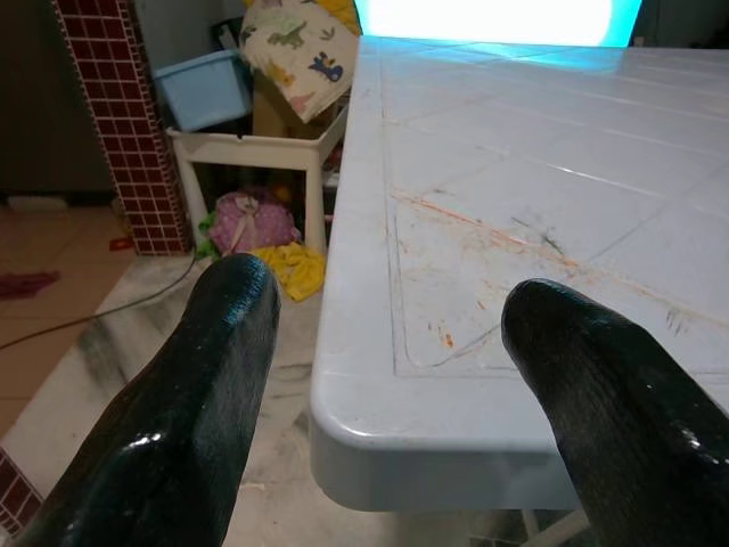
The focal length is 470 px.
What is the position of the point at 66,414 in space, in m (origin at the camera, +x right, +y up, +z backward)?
(-0.626, -0.295, -0.957)

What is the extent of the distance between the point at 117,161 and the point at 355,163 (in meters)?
1.171

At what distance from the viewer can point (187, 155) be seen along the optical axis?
130.2cm

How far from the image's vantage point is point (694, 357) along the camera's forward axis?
0.184 metres

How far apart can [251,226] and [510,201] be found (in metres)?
1.151

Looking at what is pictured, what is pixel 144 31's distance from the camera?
3.872 feet

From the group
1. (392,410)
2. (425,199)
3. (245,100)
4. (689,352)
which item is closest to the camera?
(392,410)

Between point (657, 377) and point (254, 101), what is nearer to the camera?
point (657, 377)

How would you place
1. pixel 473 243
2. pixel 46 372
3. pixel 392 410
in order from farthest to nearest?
pixel 46 372, pixel 473 243, pixel 392 410

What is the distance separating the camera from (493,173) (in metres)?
0.329

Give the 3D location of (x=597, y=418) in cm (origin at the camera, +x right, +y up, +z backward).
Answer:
(3.7, -2.3, -7.2)

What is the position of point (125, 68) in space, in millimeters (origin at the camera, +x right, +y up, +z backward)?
(-603, 511, -1149)

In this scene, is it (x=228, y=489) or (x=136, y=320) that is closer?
(x=228, y=489)

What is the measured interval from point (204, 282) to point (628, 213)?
27.8 centimetres

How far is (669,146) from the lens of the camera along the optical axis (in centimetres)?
39.0

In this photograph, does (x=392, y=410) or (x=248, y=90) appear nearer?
(x=392, y=410)

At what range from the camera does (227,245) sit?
52.97 inches

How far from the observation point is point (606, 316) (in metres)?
0.079

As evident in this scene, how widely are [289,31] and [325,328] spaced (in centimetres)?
123.7

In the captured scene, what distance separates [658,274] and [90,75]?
4.417 feet

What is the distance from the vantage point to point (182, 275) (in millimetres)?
1327

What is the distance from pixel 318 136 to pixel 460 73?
2.483 ft

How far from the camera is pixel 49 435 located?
916 millimetres
